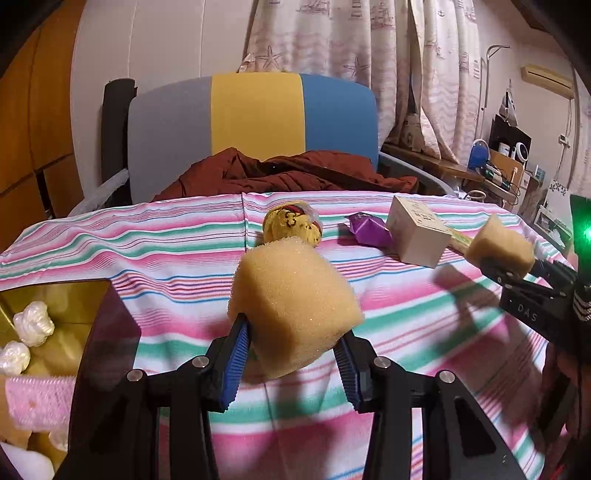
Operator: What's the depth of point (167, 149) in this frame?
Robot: 714 millimeters
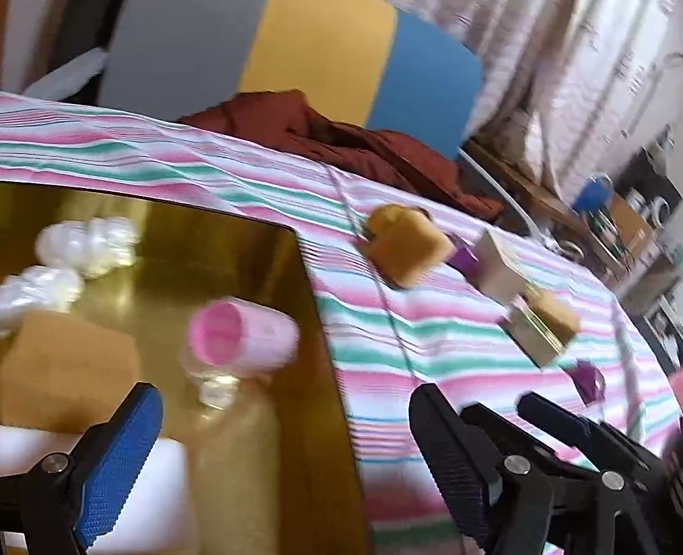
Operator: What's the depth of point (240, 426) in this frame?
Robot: 194 millimeters
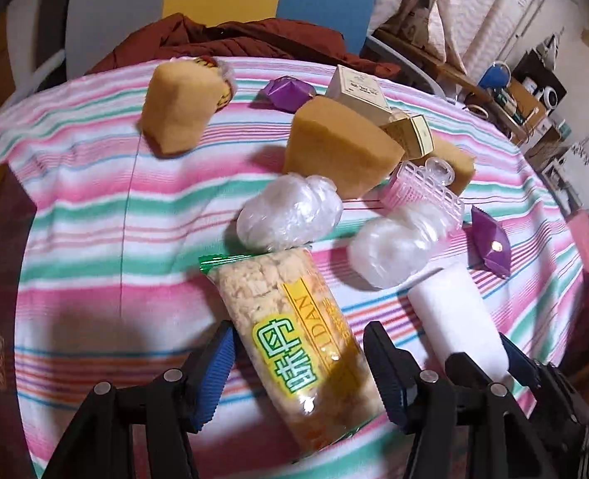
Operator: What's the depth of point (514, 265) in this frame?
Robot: 205 millimeters
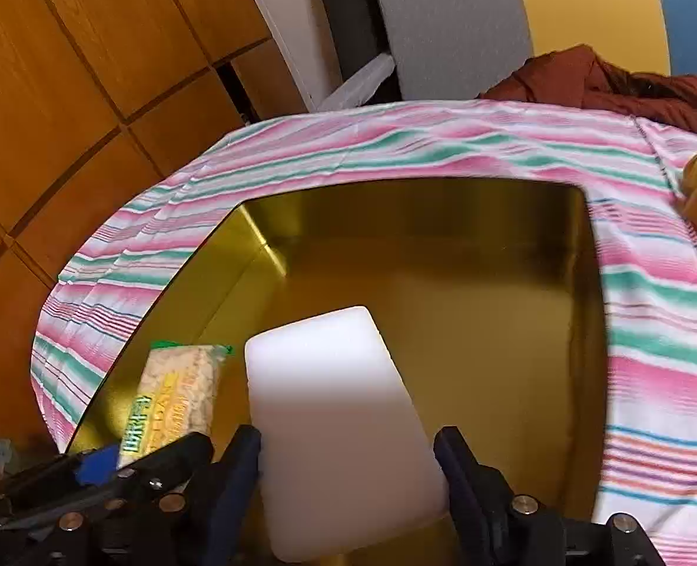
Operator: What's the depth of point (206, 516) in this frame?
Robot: 63 millimeters
